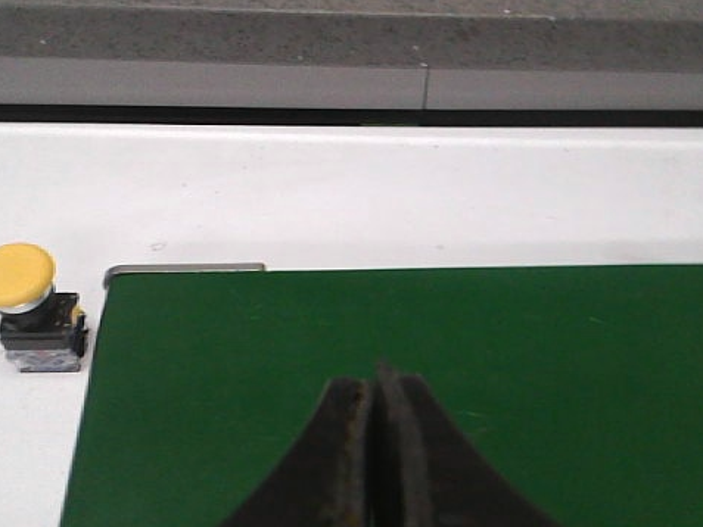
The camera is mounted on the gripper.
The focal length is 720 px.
(1) What distance is pixel (264, 424) from the camera at (mm)? Return JSON.
Solution: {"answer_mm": 319}
(2) Tell me the distance from the camera to pixel (103, 230). In mm, please. Return JSON.
Solution: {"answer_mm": 472}
(3) How far is pixel (140, 296) located from pixel (298, 290) (mm)? Return JSON.
Solution: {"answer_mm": 77}
(4) Can you tell how far pixel (140, 296) is from the camera (mm)? Return JSON.
Solution: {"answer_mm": 359}
(5) Estimate the camera's range to pixel (301, 153). In mm, please. Return JSON.
Solution: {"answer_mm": 518}
